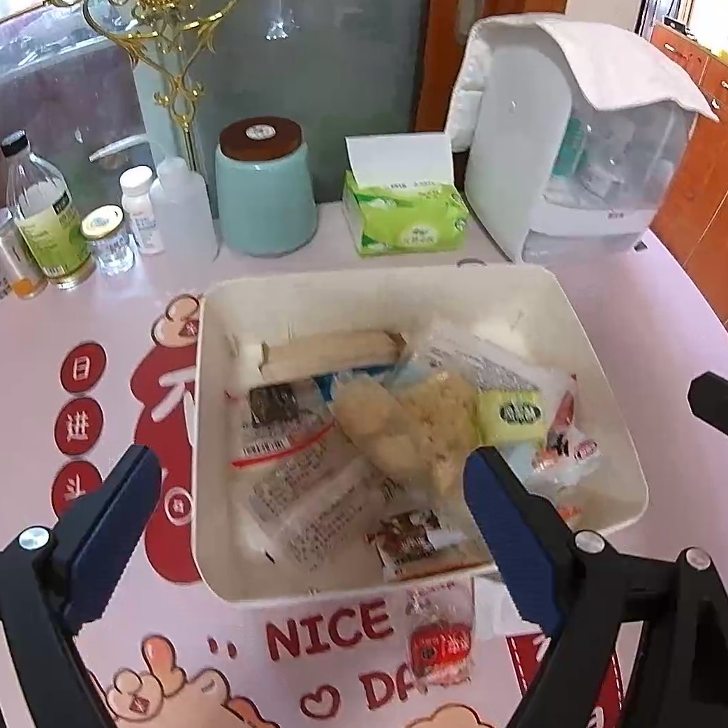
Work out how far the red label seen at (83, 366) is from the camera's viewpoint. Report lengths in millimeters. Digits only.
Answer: 402
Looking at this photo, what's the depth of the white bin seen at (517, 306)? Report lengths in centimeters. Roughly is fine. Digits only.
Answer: 39
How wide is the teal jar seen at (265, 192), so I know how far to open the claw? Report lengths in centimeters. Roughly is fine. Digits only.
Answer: 10
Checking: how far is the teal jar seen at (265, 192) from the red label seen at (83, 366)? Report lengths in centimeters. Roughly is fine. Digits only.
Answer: 26
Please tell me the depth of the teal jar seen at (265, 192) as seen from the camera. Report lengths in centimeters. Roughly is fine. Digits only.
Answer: 42
